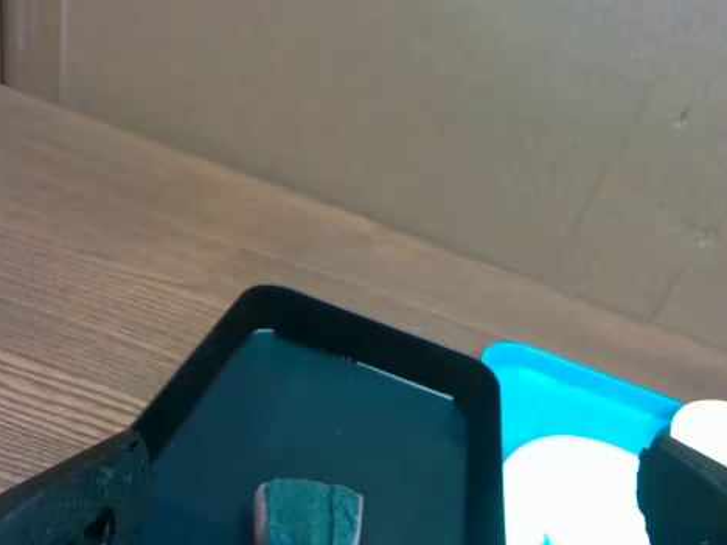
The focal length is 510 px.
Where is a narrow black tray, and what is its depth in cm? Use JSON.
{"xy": [309, 395], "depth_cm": 33.3}
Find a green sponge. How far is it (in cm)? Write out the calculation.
Pixel: (306, 511)
Opposite edges: (255, 519), (361, 519)
Span in the image = 361 - 255 = 106 px
True span ≈ 4.9 cm
Depth = focal length · true span / span in the image = 510 · 4.9 / 106 = 23.6 cm
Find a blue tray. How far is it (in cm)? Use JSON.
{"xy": [566, 398], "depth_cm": 42.9}
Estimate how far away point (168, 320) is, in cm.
35.5
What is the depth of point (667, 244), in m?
0.600
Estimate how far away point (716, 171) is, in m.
0.556
